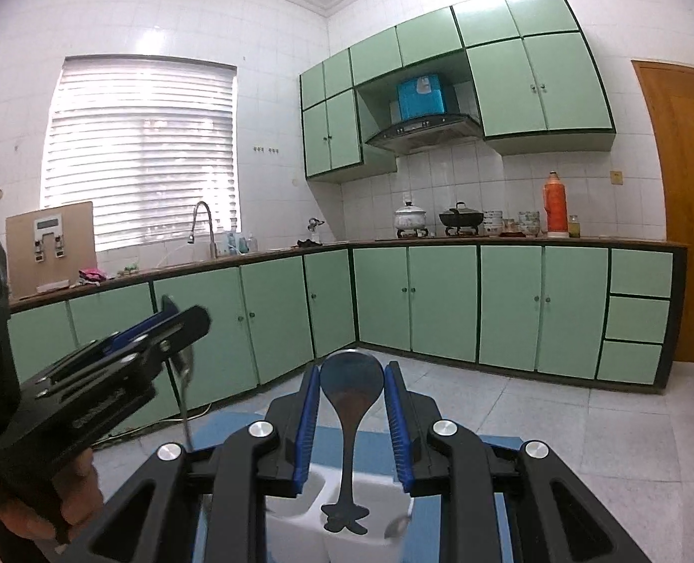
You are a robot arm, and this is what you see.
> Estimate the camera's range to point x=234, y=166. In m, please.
about 2.059 metres
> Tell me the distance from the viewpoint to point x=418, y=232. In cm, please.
about 209.8 centimetres
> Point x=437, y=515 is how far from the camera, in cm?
about 28.8 centimetres
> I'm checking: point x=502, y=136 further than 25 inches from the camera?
yes
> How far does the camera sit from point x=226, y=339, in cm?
about 150.6 centimetres
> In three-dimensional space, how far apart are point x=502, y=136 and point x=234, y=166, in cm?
about 180.9 centimetres
